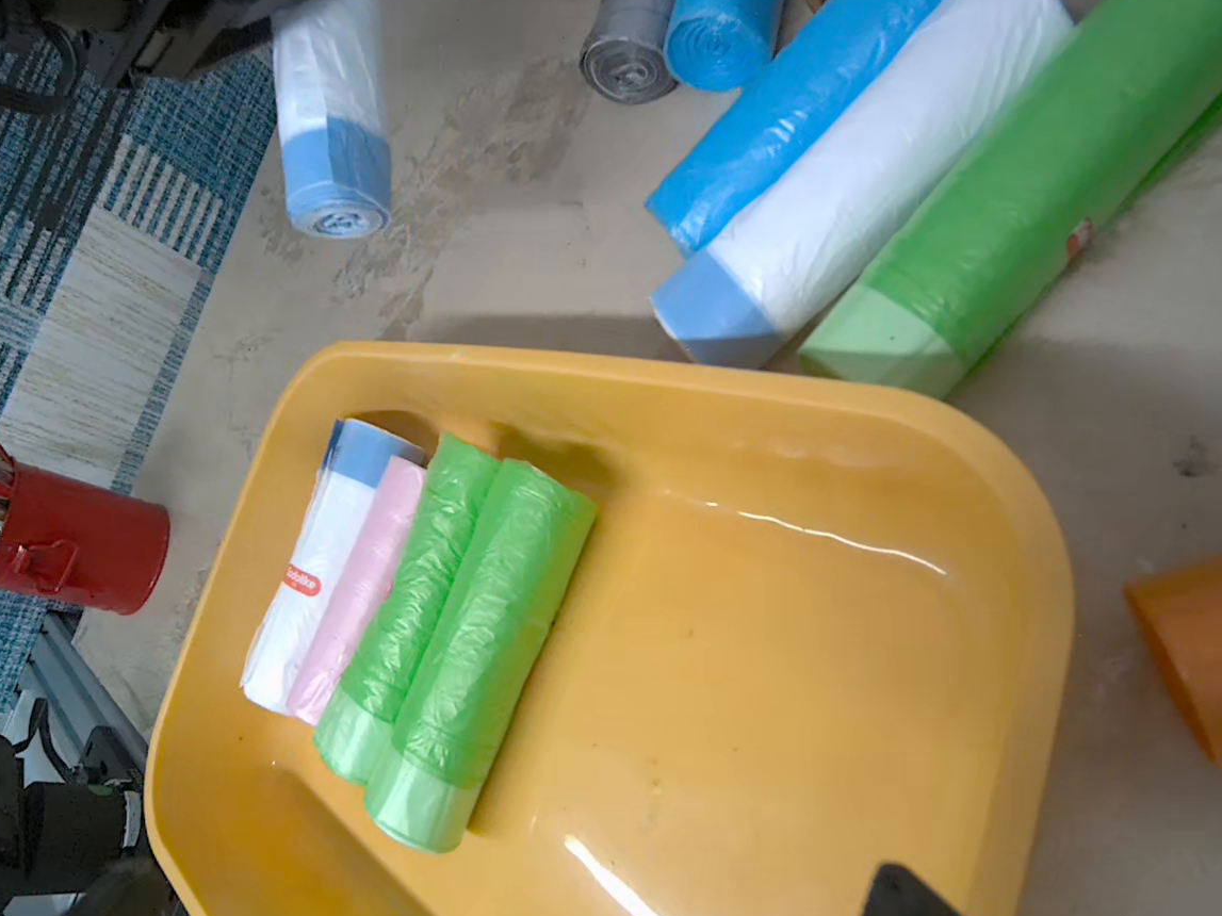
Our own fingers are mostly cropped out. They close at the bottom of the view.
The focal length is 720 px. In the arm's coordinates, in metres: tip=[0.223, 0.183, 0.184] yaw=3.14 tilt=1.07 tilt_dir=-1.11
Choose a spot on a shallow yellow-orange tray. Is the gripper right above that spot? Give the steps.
Shallow yellow-orange tray: at (796, 688)
Going straight down, the gripper lands at: (872, 884)
Gap right in the image ≈ -0.012 m
Gap up in the image ≈ 0.055 m
Image right, in the arm's axes = (cos(yaw), sin(yaw)) = (cos(3.14), sin(3.14)) = (-1.000, 0.002)
Image up, in the arm's axes = (-sin(yaw), cos(yaw)) = (-0.002, -1.000)
Move = gap right × image right + gap up × image up = -0.012 × (-1.000, 0.002) + 0.055 × (-0.002, -1.000) = (0.012, -0.055) m
New position = tip + move = (0.223, 0.183) + (0.012, -0.055) = (0.235, 0.128) m
Length of the move = √(0.012² + (-0.055)²) = 0.056 m
Lined up (within 0.02 m)? 0.056 ≥ 0.02, so no
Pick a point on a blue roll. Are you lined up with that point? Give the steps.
Blue roll: at (803, 90)
Going straight down, the gripper lands at: (872, 884)
Gap right in the image ≈ 0.038 m (measured in the arm's xy plane; from this camera angle, the point appears left of the landing spot)
Gap up in the image ≈ 0.250 m
Image right, in the arm's axes = (cos(yaw), sin(yaw)) = (cos(3.14), sin(3.14)) = (-1.000, 0.002)
Image up, in the arm's axes = (-sin(yaw), cos(yaw)) = (-0.002, -1.000)
Move = gap right × image right + gap up × image up = 0.038 × (-1.000, 0.002) + 0.250 × (-0.002, -1.000) = (-0.038, -0.250) m
New position = tip + move = (0.223, 0.183) + (-0.038, -0.250) = (0.185, -0.067) m
Length of the move = √((-0.038)² + (-0.250)²) = 0.253 m
Lined up (within 0.02 m)? 0.253 ≥ 0.02, so no
